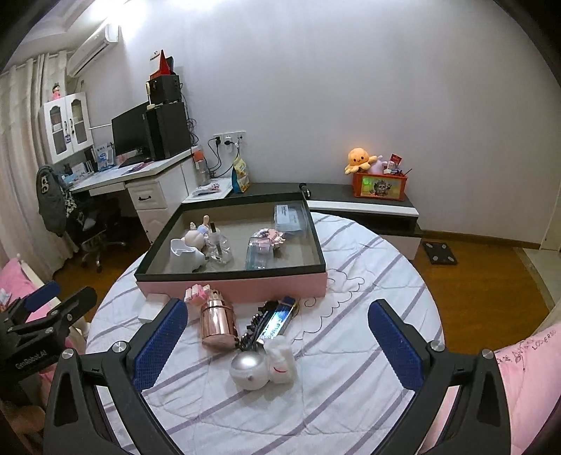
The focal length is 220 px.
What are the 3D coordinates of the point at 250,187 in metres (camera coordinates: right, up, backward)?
(-0.180, 0.371, -1.483)

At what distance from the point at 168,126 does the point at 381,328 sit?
1505 millimetres

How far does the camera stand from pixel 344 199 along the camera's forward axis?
4.035ft

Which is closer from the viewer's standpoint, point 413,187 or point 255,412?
point 255,412

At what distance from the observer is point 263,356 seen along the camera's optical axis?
186mm

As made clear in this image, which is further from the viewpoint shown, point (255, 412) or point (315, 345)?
point (315, 345)

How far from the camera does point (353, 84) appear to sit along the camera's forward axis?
3.360 ft

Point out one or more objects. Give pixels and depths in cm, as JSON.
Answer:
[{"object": "pink block toy", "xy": [198, 292], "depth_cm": 25.6}, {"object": "silver ball", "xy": [249, 365], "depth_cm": 18.1}, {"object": "rose-gold canister", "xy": [217, 325], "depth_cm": 22.3}, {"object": "blue foil packet", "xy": [278, 320], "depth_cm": 25.6}, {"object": "black hair clip", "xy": [254, 323], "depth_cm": 25.7}]

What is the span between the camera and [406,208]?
1.107m

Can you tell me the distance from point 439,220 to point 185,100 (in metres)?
2.181

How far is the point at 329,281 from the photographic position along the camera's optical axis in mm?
316

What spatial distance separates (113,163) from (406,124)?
2.558 metres

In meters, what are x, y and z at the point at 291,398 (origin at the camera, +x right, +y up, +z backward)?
(0.016, -0.165, -0.181)

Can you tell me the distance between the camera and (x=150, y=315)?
0.257m

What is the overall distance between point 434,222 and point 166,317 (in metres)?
1.873

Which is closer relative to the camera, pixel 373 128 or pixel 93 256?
pixel 373 128

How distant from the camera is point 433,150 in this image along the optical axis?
111.6cm

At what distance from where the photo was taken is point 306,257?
362mm
